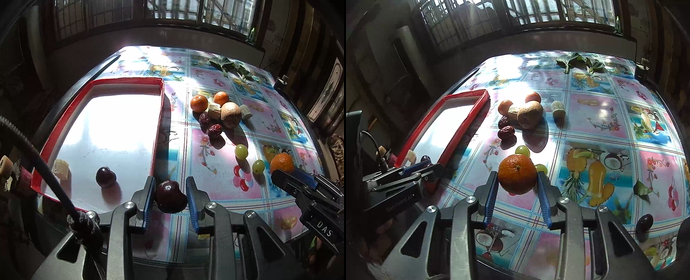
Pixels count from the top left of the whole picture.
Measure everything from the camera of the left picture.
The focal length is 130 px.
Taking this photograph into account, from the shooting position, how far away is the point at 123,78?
0.288 meters

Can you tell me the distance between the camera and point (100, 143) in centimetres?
20.5

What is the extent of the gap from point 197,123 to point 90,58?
1612 mm

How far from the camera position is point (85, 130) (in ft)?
0.719

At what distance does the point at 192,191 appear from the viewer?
99 millimetres

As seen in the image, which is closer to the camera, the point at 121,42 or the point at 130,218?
the point at 130,218

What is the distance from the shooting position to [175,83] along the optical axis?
1.090 ft

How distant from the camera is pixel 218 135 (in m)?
0.224

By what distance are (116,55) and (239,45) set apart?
1254 millimetres

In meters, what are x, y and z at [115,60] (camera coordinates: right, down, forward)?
(-0.236, -0.362, 0.446)

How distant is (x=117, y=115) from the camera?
0.247 meters

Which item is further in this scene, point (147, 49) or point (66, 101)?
point (147, 49)

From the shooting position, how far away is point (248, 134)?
0.246m

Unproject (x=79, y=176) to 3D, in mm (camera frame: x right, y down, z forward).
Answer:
(-142, 47, 166)

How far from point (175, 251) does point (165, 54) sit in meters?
0.632

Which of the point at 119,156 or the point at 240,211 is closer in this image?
the point at 240,211

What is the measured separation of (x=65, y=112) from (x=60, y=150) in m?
0.085
